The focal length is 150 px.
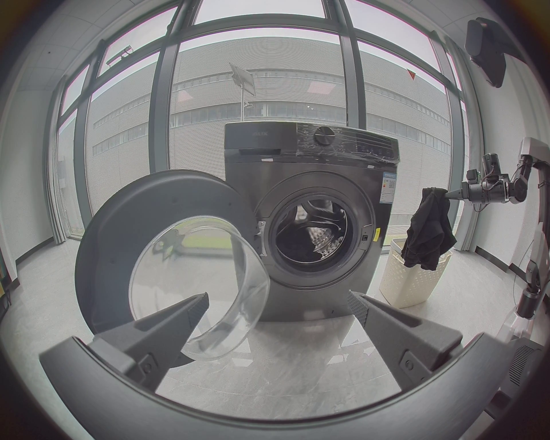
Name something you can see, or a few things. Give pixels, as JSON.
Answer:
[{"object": "drum", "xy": [322, 241]}]

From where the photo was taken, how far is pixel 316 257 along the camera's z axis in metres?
0.662

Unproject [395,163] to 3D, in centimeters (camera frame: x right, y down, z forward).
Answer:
(42.2, -19.7, 41.3)

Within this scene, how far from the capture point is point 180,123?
0.925 m

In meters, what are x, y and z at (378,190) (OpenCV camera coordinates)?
(0.360, -0.100, 0.446)

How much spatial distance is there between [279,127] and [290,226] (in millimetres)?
502

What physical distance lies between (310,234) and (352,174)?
17.43 inches

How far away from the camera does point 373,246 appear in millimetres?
513

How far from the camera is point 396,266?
2.157ft

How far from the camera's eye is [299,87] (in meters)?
0.857

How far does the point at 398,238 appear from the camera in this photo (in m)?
0.745

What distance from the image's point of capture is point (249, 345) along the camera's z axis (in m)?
0.528

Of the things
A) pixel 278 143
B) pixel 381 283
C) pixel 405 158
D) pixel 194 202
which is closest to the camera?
pixel 194 202

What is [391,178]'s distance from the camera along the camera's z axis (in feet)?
1.419

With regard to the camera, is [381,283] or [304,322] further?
[381,283]

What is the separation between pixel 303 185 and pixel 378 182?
0.265 meters

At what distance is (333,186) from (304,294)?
44.2cm

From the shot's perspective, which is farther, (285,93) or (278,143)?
(285,93)
